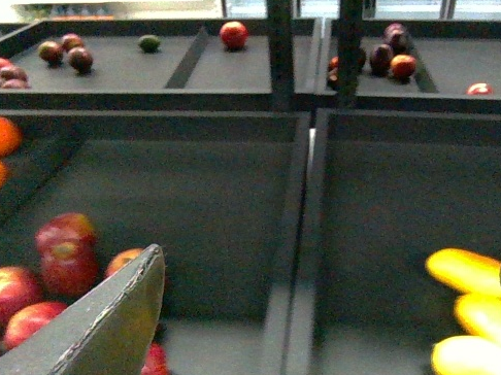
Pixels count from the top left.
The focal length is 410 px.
What movement along the gripper's own three axes takes its tips to the mango at x=466, y=371? Round it.
right 17 centimeters / down 32 centimeters / forward 19 centimeters

